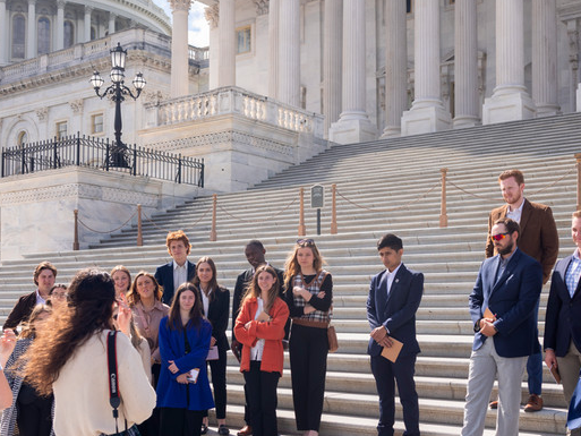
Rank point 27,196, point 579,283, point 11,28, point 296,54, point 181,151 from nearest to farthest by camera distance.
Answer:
point 579,283 < point 27,196 < point 181,151 < point 296,54 < point 11,28

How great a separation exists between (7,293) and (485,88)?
22034 mm

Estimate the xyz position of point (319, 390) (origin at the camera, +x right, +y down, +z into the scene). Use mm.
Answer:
(287, 1665, 7561)

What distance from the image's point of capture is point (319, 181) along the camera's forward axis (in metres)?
22.2

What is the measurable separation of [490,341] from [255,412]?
7.72 feet

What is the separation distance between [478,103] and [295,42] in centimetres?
755

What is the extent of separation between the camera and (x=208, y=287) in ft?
26.7

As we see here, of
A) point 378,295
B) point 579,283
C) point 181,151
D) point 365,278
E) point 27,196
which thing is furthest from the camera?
point 181,151

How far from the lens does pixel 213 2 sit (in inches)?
1548

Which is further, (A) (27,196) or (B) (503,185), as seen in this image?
(A) (27,196)

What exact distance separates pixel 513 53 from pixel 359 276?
51.7ft

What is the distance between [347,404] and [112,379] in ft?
15.5

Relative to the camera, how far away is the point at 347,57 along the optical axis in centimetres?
2917

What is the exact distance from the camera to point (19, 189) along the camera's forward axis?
2151 cm

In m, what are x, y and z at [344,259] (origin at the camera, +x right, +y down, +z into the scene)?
(0.94, 0.73, 13.65)

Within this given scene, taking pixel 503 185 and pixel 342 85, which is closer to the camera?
pixel 503 185

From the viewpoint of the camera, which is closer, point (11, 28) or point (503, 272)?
point (503, 272)

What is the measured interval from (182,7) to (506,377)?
114 feet

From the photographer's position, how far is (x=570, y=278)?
6288 mm

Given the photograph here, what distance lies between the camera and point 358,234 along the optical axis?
15.0m

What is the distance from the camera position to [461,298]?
10.5 metres

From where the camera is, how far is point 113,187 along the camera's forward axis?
2133 centimetres

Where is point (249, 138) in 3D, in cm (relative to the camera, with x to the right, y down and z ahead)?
(-124, -242, 2473)
